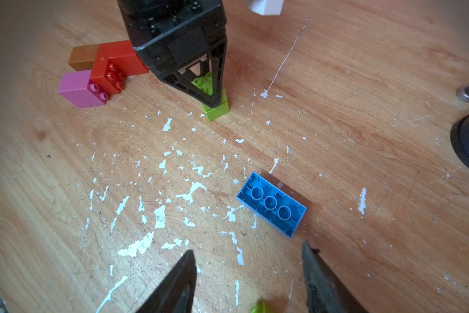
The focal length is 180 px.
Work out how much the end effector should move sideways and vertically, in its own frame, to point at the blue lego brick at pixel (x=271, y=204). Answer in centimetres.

Aligning the claw with the blue lego brick at pixel (x=271, y=204) in the tool frame takes 2.2 centimetres to the right and 3.9 centimetres down.

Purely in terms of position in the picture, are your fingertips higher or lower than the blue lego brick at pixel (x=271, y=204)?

The fingertips are lower in the picture.

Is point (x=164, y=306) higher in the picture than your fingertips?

No.

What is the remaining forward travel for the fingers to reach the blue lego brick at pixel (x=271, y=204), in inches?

Looks like 3.4 inches.

